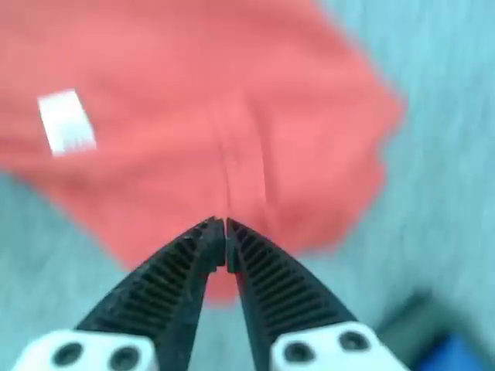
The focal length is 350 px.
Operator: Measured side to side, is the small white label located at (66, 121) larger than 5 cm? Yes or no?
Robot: no
